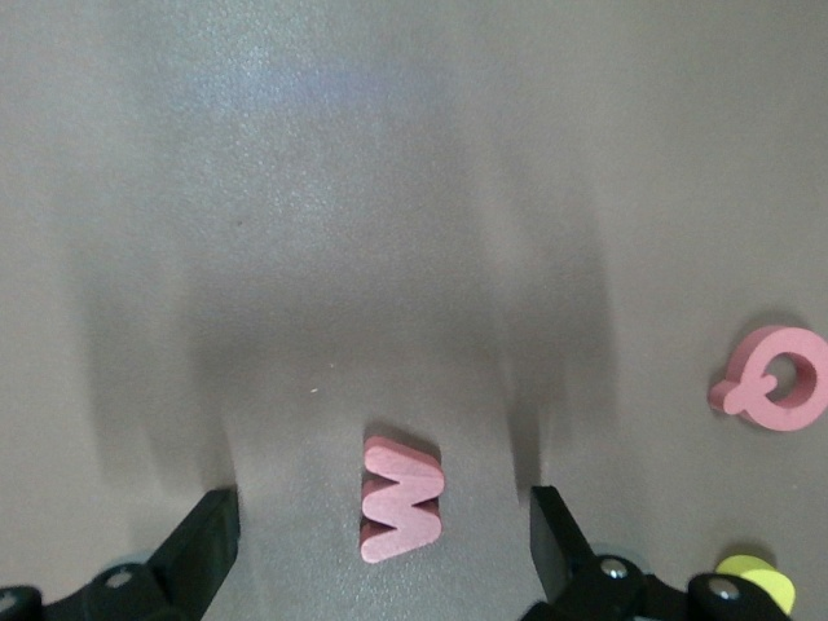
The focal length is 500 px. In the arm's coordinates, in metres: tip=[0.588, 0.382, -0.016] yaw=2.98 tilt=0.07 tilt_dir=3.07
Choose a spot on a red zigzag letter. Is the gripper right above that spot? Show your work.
Red zigzag letter: pixel (403, 500)
Going straight down, the gripper lands at: (383, 494)
Error right in the image ~ 0.006 m
Error up in the image ~ 0.008 m
Image right, in the arm's axes = (cos(yaw), sin(yaw)) = (cos(2.98), sin(2.98)) = (-0.987, 0.161)
Image up, in the arm's axes = (-sin(yaw), cos(yaw)) = (-0.161, -0.987)
Move = error right * image right + error up * image up = 0.006 * (-0.987, 0.161) + 0.008 * (-0.161, -0.987) = (-0.007, -0.007) m
Target = tip + move = (0.588, 0.382) + (-0.007, -0.007) = (0.581, 0.375) m
Distance to move = sqrt((-0.007)**2 + (-0.007)**2) = 0.010 m
Lined up (within 0.02 m)? 0.010 < 0.02, so yes
